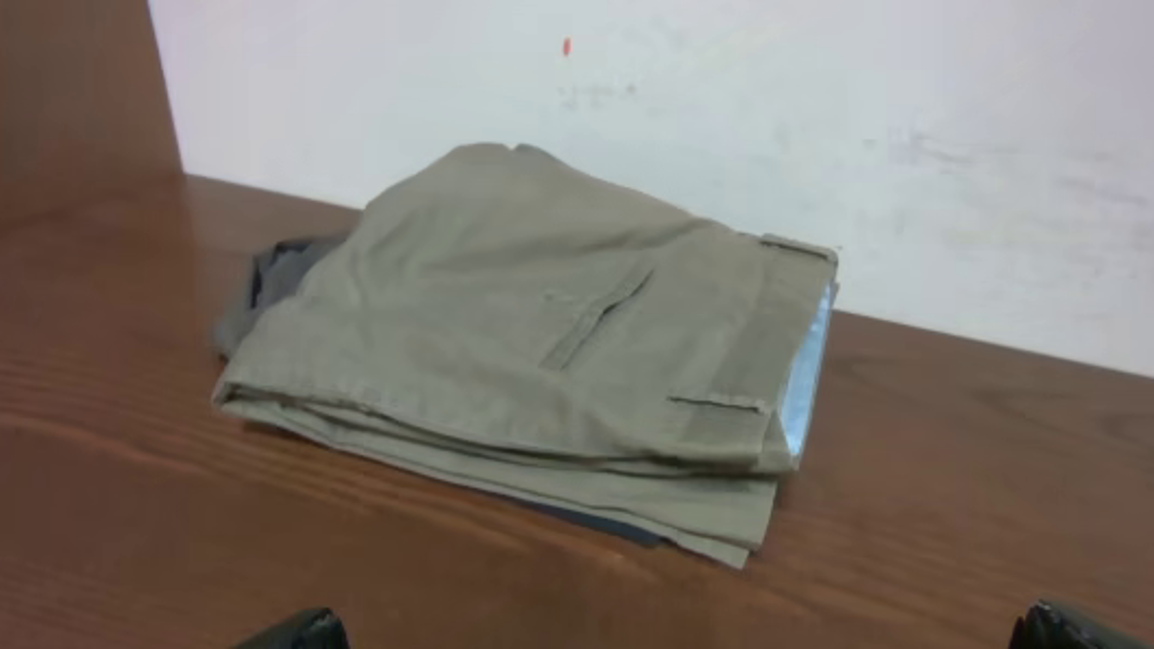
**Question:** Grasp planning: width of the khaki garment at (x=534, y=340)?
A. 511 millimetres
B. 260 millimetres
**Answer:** B

